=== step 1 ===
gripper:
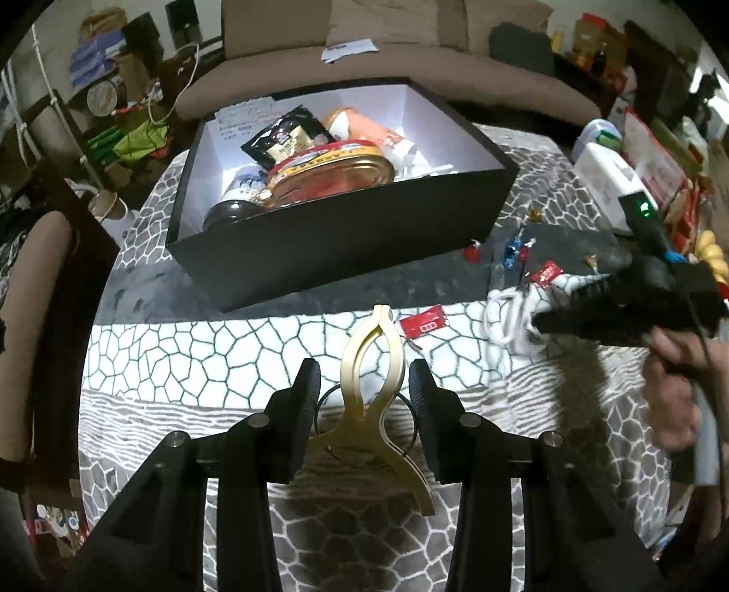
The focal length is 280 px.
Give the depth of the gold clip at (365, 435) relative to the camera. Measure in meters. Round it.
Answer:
0.11 m
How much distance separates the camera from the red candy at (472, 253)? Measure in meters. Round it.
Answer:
0.32 m
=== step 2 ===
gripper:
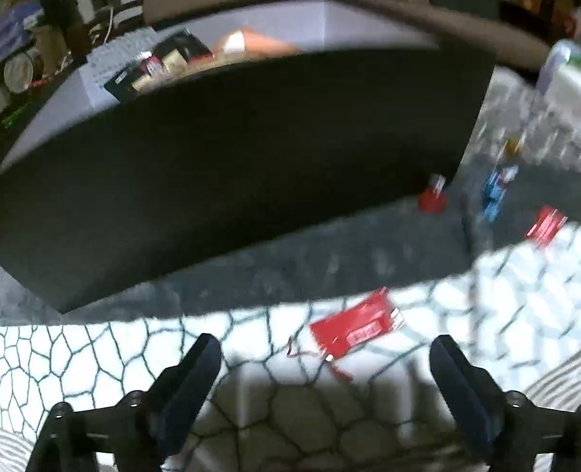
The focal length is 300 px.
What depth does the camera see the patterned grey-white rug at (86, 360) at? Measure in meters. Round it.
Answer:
0.15 m
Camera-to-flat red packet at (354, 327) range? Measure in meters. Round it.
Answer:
0.15 m
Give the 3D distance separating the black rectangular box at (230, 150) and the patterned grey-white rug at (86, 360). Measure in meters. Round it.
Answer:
0.16 m
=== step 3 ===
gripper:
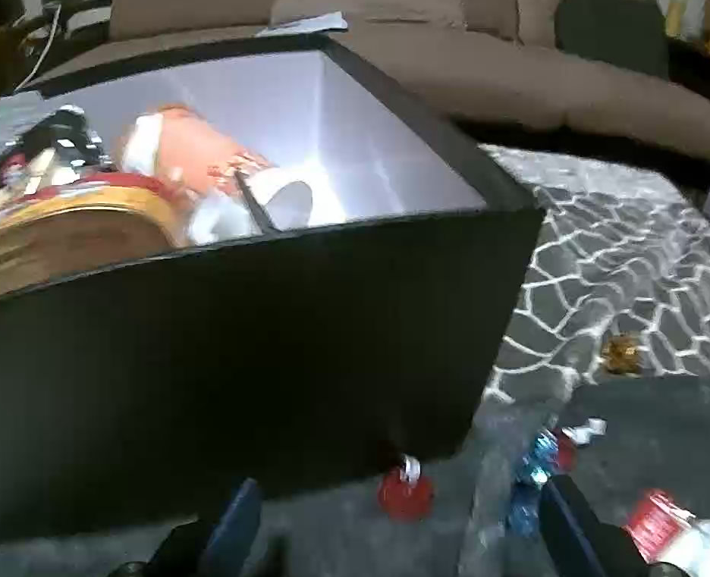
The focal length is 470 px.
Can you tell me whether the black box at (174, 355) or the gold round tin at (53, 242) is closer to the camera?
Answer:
the black box
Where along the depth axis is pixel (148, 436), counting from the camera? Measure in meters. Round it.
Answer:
0.12 m
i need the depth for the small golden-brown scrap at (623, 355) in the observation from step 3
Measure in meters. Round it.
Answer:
0.22 m
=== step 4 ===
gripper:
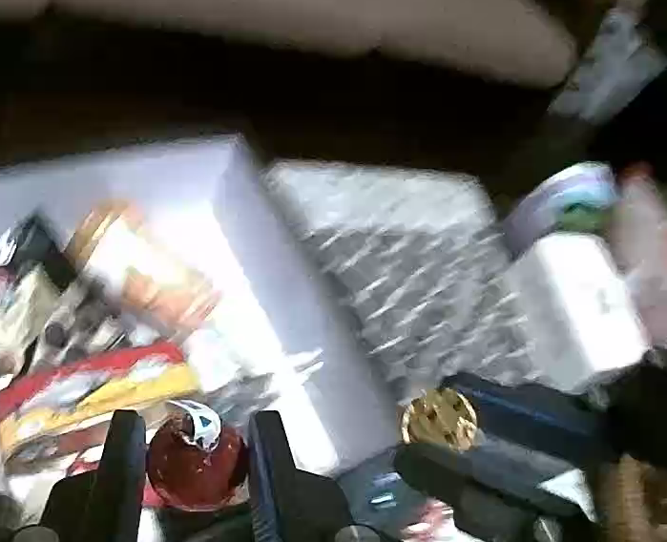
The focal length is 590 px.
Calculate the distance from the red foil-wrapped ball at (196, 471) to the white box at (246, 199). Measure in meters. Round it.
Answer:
0.39 m
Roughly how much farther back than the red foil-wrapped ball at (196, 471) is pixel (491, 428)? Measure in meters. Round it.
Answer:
0.05 m
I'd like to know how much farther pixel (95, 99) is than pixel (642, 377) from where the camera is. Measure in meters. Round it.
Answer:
0.83 m
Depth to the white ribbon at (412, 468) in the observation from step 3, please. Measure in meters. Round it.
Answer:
0.16 m
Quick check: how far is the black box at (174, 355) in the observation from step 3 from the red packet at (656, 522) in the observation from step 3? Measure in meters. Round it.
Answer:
0.20 m
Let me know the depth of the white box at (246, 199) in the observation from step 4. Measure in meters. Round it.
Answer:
0.49 m
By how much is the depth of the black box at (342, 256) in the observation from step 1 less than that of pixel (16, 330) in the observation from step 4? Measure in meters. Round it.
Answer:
0.08 m
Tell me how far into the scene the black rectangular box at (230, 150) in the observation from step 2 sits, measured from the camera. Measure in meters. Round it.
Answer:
0.13 m
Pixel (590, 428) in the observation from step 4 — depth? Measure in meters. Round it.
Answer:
0.16 m
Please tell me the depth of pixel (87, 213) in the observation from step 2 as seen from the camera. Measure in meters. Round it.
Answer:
0.13 m
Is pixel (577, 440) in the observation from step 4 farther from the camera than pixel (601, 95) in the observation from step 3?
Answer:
nope
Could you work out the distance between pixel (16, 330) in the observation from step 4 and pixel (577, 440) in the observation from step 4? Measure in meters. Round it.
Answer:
0.34 m
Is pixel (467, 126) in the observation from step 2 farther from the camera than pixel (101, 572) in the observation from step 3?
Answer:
yep
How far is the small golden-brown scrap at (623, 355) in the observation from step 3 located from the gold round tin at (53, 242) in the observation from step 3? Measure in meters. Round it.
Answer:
0.28 m
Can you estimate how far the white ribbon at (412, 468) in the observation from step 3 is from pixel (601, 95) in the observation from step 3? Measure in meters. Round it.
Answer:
1.03 m
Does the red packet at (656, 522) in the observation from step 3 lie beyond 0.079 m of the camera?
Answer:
yep
